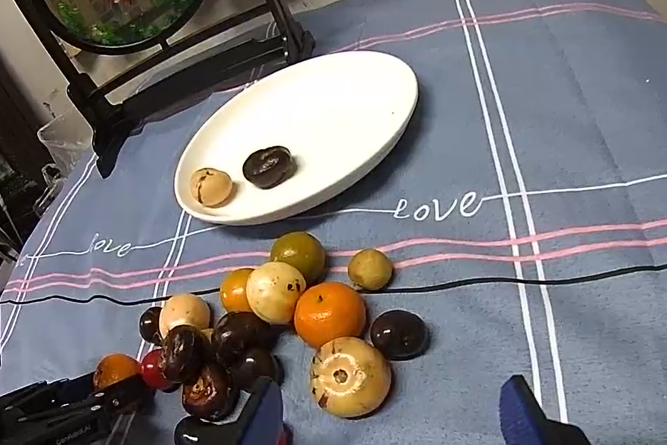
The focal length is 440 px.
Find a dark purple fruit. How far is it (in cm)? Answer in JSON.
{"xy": [397, 334], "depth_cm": 24.8}
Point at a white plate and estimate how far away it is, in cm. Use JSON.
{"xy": [341, 108], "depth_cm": 43.0}
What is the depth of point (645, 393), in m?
0.196
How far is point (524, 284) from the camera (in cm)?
25.7
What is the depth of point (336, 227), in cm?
33.7
